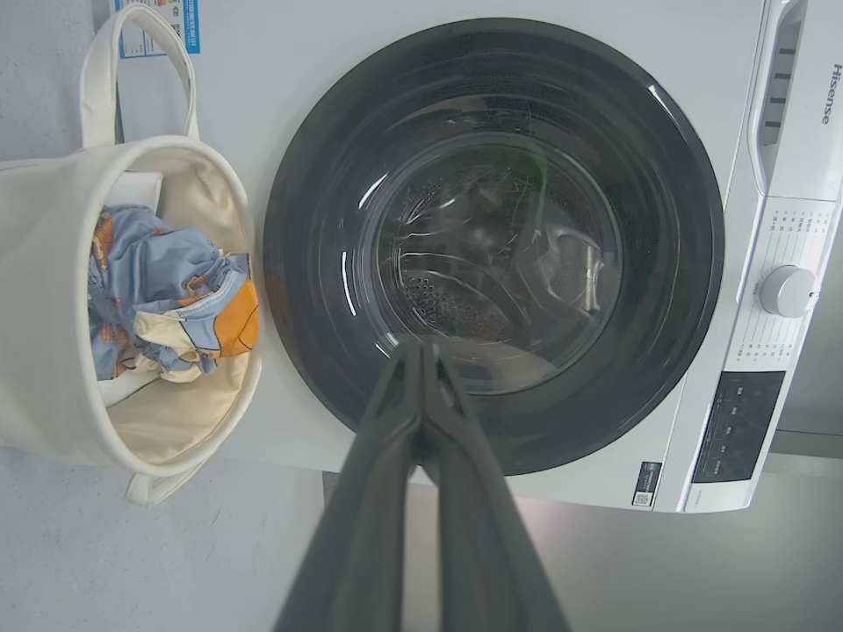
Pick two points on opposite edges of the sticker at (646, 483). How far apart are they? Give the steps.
Real size ≈ 6.3 cm
Endpoints: (641, 506), (652, 462)
Size in the image = √((652 - 641)² + (506 - 462)²) = 45 px
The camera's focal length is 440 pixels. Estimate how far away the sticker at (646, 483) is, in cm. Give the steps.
Depth = focal length · real size / size in the image = 440 · 6.3 / 45 = 61.6 cm
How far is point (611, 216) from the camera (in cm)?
47.6
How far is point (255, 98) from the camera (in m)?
0.477
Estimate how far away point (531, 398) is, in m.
0.515
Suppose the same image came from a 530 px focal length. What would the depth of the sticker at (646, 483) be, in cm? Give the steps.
Depth = focal length · real size / size in the image = 530 · 6.3 / 45 = 74.2 cm
